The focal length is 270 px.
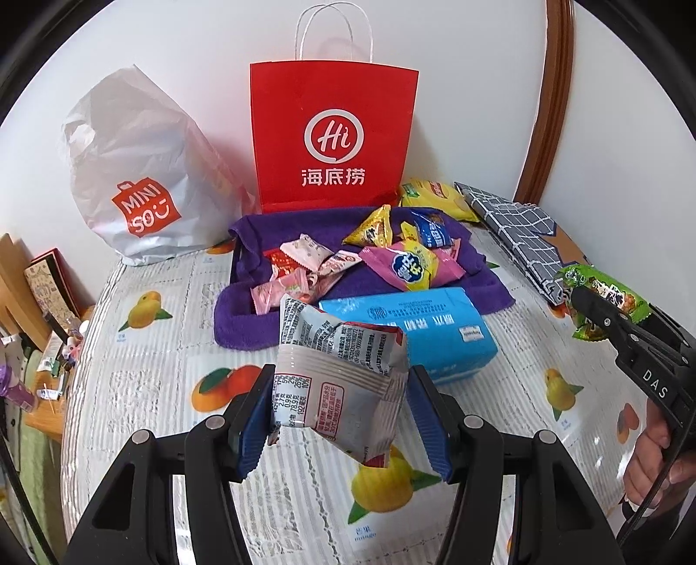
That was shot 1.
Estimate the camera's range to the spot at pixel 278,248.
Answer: about 367 millimeters
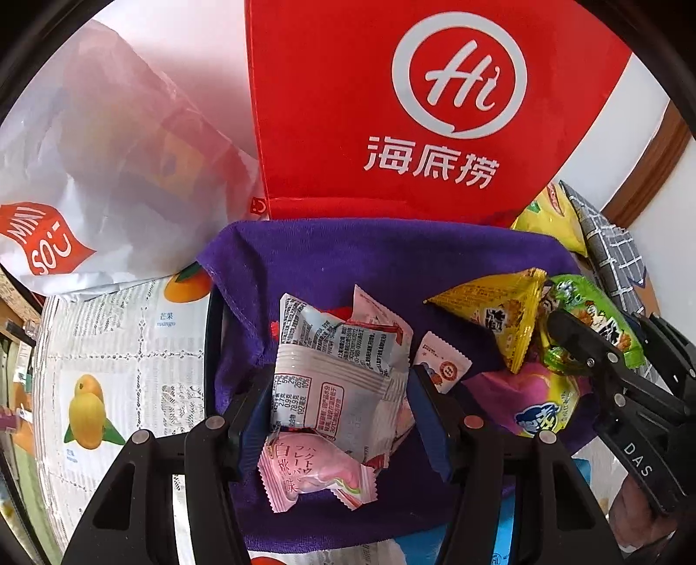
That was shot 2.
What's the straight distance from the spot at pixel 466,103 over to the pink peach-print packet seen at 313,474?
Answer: about 219 millimeters
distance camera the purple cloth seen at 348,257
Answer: about 205 millimeters
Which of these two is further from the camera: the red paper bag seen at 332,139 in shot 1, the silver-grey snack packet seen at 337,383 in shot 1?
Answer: the red paper bag
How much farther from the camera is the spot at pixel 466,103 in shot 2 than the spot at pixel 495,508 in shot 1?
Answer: 70 millimeters
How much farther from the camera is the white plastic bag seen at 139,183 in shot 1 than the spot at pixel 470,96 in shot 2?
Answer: 142 millimeters
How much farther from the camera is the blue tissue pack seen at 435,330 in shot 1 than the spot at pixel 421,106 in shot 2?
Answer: 110 millimeters
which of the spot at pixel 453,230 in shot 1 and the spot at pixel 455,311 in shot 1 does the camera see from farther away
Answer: the spot at pixel 453,230 in shot 1
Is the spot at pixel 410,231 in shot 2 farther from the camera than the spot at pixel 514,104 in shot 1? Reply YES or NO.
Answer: NO
